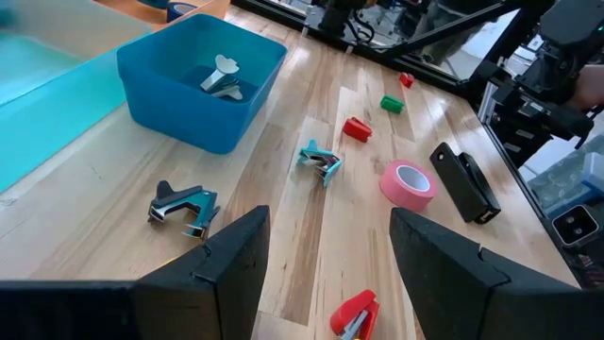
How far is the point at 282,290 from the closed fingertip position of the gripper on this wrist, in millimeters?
142

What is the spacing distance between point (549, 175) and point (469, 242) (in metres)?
0.531

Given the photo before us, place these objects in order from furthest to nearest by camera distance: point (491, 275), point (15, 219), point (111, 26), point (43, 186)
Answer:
point (111, 26) > point (43, 186) > point (15, 219) > point (491, 275)

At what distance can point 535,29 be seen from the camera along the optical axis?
2.084 feet

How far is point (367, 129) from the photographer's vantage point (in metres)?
0.419

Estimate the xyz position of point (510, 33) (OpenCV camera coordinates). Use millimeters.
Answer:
(439, -296, 644)

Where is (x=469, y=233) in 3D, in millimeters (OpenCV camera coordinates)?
(194, 72, 357)

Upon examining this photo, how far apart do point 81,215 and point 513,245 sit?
1.467 feet

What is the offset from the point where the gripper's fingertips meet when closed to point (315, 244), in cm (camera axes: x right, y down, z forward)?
(0.0, 4.4, 16.3)

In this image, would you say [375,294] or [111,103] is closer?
[375,294]

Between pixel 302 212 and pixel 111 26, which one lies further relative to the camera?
pixel 111 26

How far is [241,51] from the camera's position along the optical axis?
0.419m

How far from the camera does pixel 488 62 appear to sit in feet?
2.190

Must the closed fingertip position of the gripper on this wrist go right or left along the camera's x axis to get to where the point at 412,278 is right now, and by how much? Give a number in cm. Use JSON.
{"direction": "right", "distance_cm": 2.2}

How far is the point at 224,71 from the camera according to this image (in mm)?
367

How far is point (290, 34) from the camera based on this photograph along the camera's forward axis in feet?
2.154

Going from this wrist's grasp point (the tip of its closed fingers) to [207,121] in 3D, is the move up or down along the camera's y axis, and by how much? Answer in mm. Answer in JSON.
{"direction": "up", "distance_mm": 67}

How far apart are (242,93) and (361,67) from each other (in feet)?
1.083

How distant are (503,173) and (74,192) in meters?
0.578

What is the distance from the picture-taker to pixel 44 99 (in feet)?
0.691

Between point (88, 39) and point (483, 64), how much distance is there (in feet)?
2.395

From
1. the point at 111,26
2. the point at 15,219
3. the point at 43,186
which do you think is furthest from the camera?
the point at 111,26

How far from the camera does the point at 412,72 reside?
2.330 ft

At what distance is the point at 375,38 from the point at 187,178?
2.107ft

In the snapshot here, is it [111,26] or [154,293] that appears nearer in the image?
[154,293]

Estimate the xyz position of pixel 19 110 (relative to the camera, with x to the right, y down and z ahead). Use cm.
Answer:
(-18.3, -4.0, 19.5)

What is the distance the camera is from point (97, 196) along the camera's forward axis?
9.26 inches
